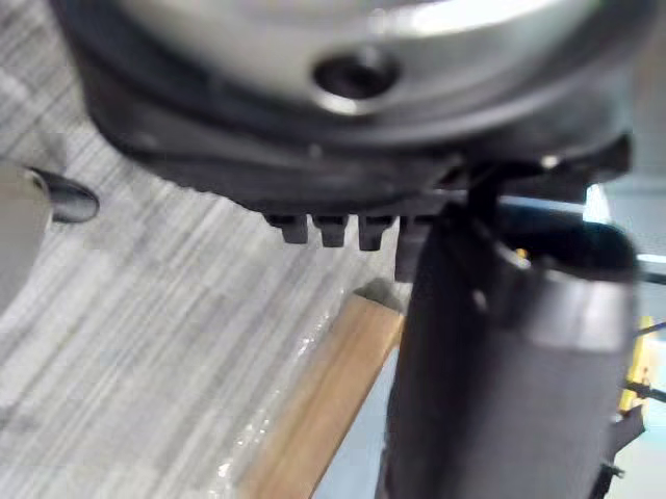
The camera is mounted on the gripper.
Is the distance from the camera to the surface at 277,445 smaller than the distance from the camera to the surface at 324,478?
nope

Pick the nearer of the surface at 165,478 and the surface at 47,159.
surface at 47,159

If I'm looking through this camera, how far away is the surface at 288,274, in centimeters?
77.7

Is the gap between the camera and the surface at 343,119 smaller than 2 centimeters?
nope

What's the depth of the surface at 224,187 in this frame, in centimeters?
6.3

